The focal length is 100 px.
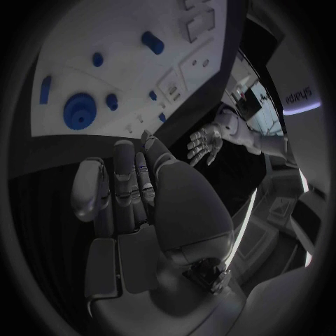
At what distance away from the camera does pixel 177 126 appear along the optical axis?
45.4cm

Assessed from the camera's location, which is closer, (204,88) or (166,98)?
(166,98)

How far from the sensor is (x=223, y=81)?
1.041ft

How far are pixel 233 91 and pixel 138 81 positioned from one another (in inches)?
72.46

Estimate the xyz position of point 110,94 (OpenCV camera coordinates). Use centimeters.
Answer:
(-9.3, -9.9, 12.5)

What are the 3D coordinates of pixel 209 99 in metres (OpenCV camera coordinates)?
(0.232, -0.285, 0.414)

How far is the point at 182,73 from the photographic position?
0.173 m

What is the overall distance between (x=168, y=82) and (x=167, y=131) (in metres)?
0.256

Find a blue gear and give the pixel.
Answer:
[78,112]

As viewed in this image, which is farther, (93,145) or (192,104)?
(192,104)

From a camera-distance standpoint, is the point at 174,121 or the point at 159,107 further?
the point at 174,121

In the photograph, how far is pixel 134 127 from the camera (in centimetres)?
25.1

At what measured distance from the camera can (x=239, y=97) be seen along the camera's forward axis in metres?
1.225

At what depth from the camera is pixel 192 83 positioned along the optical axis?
22.4 centimetres

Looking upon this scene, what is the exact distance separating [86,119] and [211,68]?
0.332 meters

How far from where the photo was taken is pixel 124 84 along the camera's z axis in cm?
12.5

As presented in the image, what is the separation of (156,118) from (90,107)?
0.205 meters

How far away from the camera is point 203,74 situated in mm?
213
